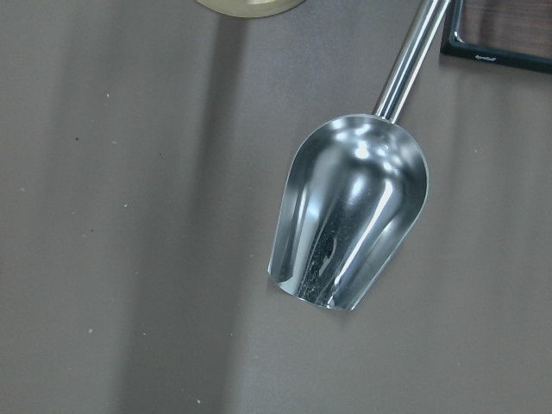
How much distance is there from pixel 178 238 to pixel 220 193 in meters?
0.050

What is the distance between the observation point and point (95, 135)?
327 millimetres

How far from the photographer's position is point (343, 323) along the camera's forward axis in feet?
1.040

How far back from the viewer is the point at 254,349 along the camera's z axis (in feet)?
1.040

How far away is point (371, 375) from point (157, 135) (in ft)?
0.845

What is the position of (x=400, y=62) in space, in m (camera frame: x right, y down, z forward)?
(0.085, -0.099, 0.275)

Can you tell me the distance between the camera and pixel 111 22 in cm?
33.1

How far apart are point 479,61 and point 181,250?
0.287 m

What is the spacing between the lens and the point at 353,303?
0.296 m

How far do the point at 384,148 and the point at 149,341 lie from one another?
234 mm

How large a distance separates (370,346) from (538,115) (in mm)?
231

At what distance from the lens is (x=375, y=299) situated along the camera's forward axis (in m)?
0.317

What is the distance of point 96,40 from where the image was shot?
1.084ft

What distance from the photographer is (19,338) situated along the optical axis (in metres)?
0.320

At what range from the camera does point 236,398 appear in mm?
315

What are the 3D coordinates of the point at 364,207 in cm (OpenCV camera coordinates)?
(6.4, 0.1, 29.2)

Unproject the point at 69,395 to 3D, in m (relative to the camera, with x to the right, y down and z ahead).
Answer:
(-0.166, 0.152, 0.317)

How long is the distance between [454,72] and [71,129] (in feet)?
1.040
